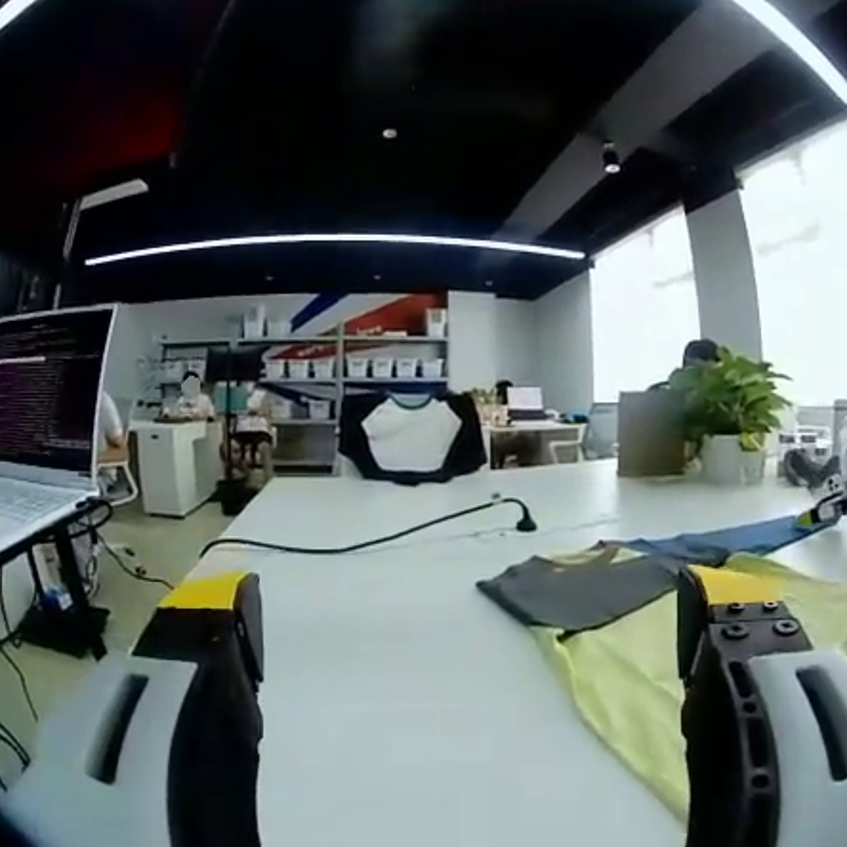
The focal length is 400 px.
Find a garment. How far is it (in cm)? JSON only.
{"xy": [411, 441], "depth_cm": 127.8}
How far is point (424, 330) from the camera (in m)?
5.534
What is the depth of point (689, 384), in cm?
99.6
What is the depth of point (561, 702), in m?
0.235
